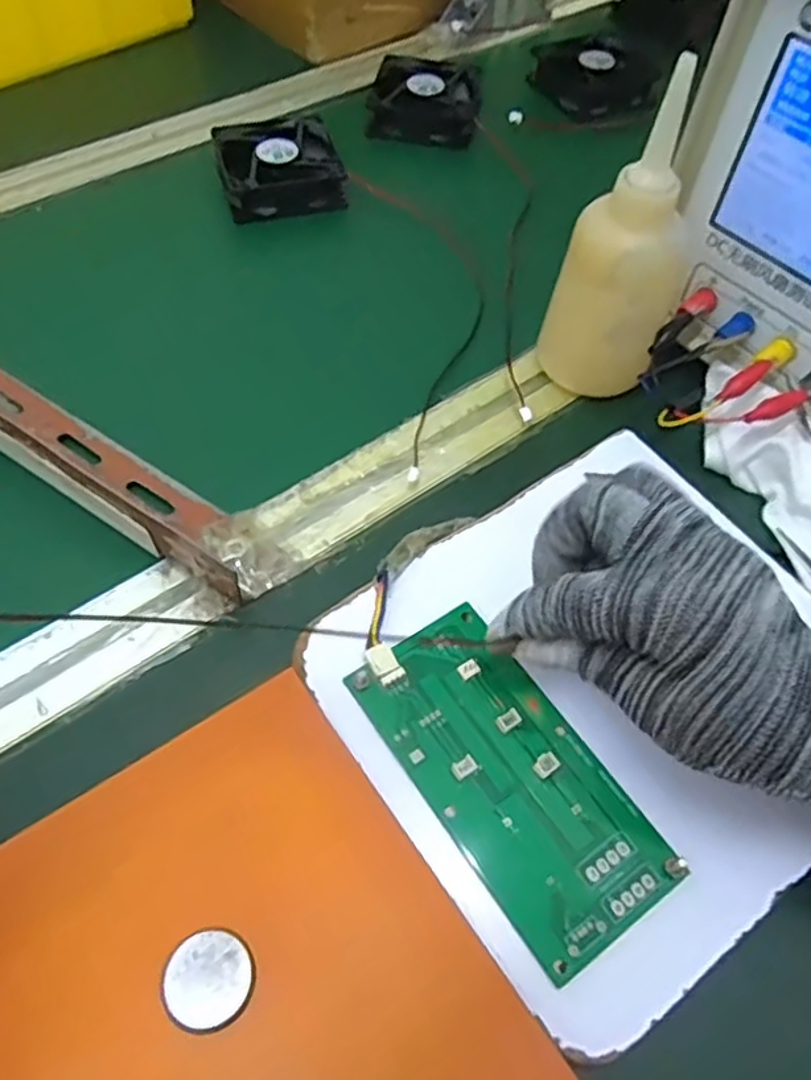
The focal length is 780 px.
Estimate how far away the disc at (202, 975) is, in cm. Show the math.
Opposite edges: (208, 928), (208, 1033)
Physical size ≈ 3.4 cm
Size in pixels = 1033 − 928 = 105 px
Distance = focal length × physical size ÷ size in pixels = 780 × 3.4 ÷ 105 = 25.3 cm
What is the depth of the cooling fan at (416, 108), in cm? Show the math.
Opposite edges: (369, 95), (480, 111)
Physical size ≈ 8.6 cm
Size in pixels = √((480 − 369)² + (111 − 95)²) = 112 px
Distance = focal length × physical size ÷ size in pixels = 780 × 8.6 ÷ 112 = 59.9 cm
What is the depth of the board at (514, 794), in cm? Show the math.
Opposite edges: (413, 635), (625, 932)
Physical size ≈ 14.1 cm
Size in pixels = √((625 − 413)² + (932 − 635)²) = 365 px
Distance = focal length × physical size ÷ size in pixels = 780 × 14.1 ÷ 365 = 30.1 cm
